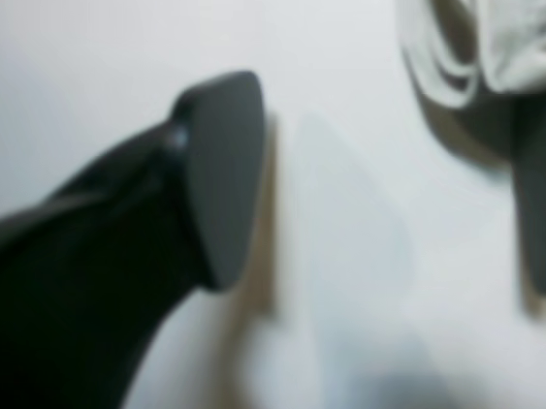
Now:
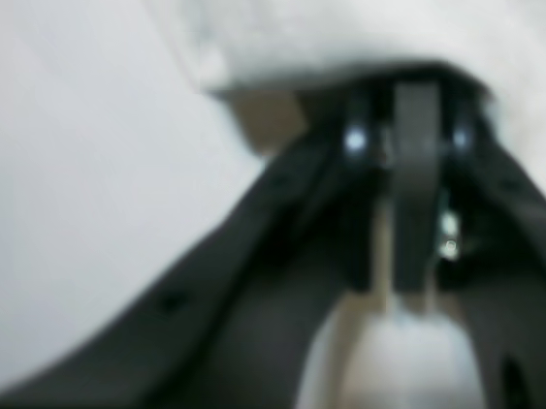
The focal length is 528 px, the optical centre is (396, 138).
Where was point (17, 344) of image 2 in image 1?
[304, 233]
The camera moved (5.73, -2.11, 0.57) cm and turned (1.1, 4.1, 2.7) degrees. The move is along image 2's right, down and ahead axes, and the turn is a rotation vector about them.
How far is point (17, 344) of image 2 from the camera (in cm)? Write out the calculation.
In image 1: (304, 233)
Lens distortion: small
Without the rotation = (304, 233) rotated by (-1.1, -4.1, -2.7) degrees = (269, 250)
Parallax in x = 269 − 17 = 252 px
Pixels from centre = 269 − 396 = -127 px
Depth = (focal length × move right − pixels from centre × move ahead) ÷ parallax = (528 × 5.73 − (-127) × 0.57) ÷ 252 = (3025.44 − (-72.39)) ÷ 252 = 3097.83 ÷ 252 = 12.3 cm
